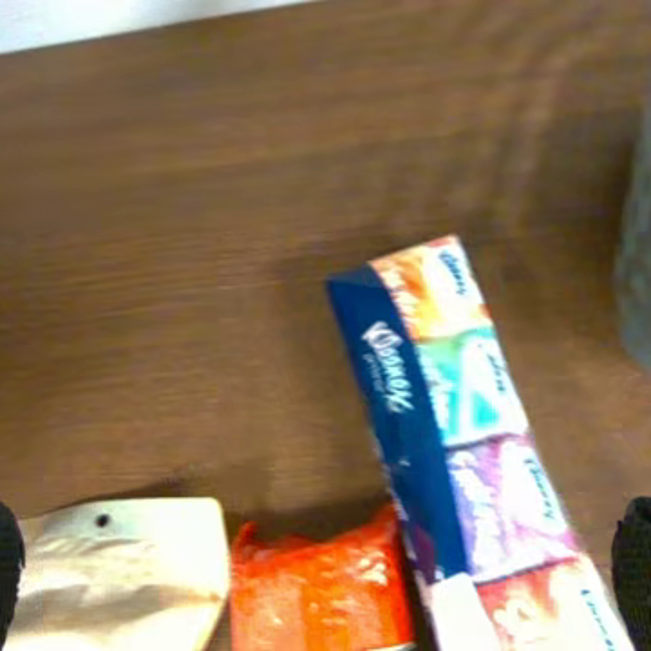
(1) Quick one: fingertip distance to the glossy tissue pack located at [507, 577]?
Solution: 0.172 metres
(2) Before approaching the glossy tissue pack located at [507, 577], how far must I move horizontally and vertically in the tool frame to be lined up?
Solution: 0.070 metres right and 0.123 metres down
